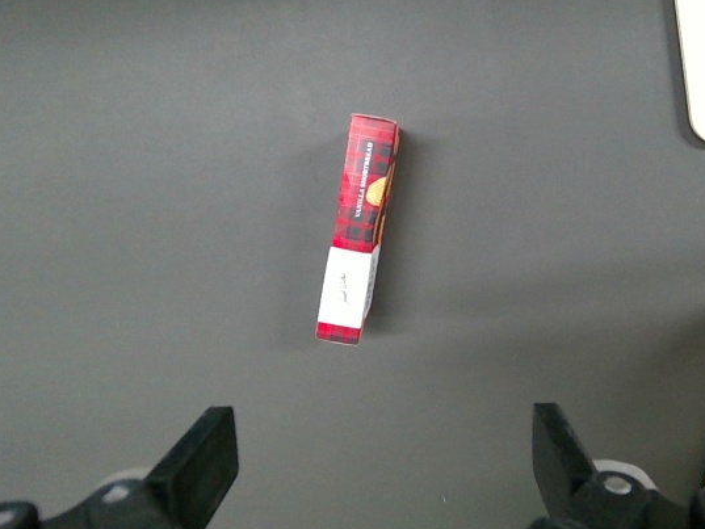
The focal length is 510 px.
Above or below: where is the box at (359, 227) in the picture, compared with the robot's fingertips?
Above
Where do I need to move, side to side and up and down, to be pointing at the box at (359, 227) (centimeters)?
Left 4.0 cm, then up 1.8 cm
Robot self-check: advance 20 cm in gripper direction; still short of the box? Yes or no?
Yes
